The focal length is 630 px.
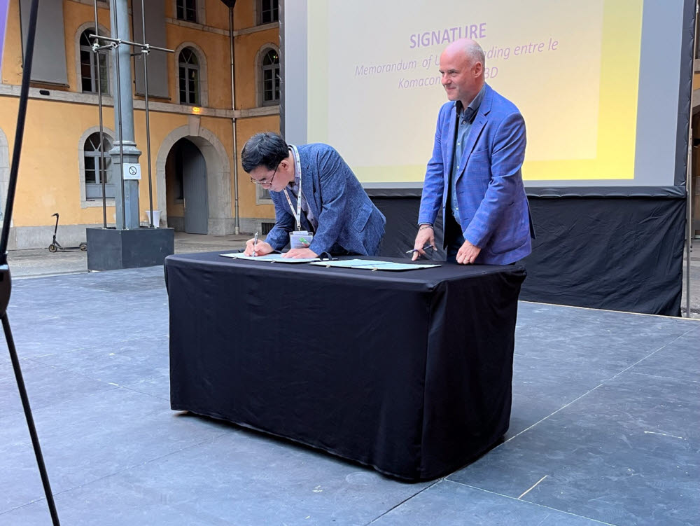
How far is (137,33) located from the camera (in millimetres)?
14492

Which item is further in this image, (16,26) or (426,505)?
(16,26)

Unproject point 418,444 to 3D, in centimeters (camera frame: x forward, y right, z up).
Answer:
(211, 23, -60)

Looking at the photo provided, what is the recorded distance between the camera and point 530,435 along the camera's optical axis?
2613 mm

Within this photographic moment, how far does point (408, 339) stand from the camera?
2.07 meters

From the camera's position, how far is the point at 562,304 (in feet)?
19.6

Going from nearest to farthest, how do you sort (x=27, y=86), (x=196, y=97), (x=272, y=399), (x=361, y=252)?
1. (x=27, y=86)
2. (x=272, y=399)
3. (x=361, y=252)
4. (x=196, y=97)

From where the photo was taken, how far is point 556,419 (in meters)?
2.80

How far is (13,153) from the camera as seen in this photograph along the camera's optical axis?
0.96 metres

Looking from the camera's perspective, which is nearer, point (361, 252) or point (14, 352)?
point (14, 352)

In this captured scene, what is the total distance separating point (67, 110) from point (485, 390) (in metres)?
13.7

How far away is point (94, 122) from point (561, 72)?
11.5m

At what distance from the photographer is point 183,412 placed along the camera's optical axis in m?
2.91

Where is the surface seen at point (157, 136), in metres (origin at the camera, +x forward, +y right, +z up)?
(15.39, -4.69, 3.09)

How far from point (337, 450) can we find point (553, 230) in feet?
13.9

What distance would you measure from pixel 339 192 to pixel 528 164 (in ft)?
12.1

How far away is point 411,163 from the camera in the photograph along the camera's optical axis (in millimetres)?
6715

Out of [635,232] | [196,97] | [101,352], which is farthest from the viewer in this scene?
[196,97]

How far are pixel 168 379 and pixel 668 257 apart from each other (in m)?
4.23

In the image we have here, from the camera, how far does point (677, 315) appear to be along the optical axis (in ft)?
17.5

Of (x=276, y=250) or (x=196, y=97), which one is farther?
(x=196, y=97)

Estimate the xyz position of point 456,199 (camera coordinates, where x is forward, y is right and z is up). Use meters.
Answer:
(2.67, 0.45, 0.27)

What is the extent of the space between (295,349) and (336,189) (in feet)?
2.48
